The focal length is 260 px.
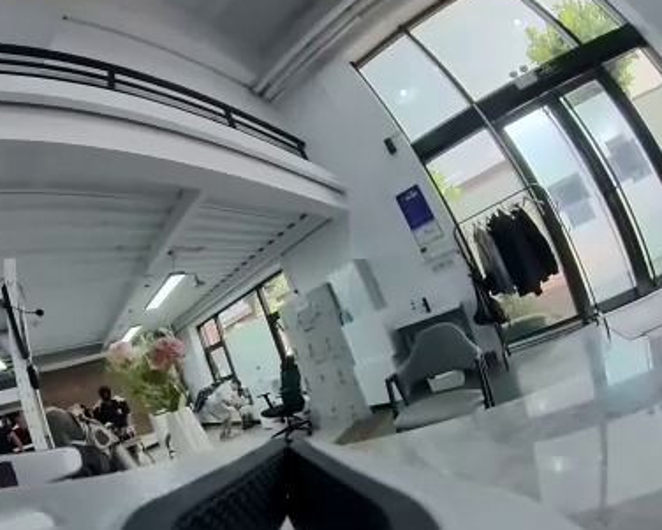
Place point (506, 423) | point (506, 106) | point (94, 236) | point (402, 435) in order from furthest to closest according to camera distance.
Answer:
point (506, 106) → point (94, 236) → point (402, 435) → point (506, 423)

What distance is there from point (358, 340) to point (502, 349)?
5.092ft

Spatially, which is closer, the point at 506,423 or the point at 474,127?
the point at 506,423

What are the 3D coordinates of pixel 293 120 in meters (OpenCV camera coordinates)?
(-0.540, -2.289, 4.025)

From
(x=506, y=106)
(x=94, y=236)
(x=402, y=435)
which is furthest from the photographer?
(x=506, y=106)

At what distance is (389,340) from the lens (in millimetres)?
2695

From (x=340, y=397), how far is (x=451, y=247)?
7.128 ft

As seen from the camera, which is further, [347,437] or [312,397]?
[312,397]

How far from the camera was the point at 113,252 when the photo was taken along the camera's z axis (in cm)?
241.7

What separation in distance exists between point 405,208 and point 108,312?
481.1 cm

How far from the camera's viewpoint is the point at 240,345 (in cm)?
487.5

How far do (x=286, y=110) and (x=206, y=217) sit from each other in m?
2.476

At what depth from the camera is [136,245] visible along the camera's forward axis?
2548 millimetres

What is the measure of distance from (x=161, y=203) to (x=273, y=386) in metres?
3.239

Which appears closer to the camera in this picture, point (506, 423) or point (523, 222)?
point (506, 423)

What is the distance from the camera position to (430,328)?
151.4 cm

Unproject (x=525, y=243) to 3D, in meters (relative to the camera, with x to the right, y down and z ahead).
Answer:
(1.792, -0.244, 2.263)

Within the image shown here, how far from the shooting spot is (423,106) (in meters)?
3.216

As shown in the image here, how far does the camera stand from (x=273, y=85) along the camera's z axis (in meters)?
3.851

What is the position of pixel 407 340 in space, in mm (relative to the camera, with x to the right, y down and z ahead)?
(851, 805, 2815)

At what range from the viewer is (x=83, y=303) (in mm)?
2894

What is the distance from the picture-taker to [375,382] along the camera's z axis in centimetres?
272.4

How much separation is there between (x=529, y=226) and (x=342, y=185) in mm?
2141
